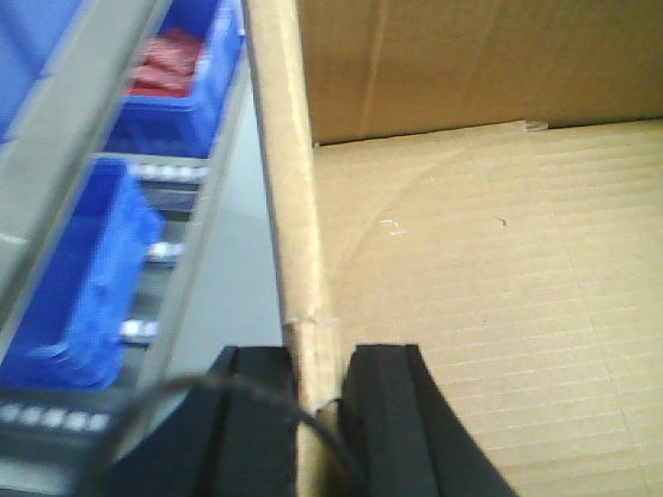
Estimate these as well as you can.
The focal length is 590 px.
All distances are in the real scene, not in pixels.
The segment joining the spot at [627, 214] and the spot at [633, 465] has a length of 12.8 cm.
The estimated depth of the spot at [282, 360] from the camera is 9.4 cm.
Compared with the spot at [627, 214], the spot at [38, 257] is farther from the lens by 11.1 cm.
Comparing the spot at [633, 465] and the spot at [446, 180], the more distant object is the spot at [446, 180].
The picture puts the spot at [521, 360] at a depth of 29.0 cm.
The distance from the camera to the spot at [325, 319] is 9.8 cm.
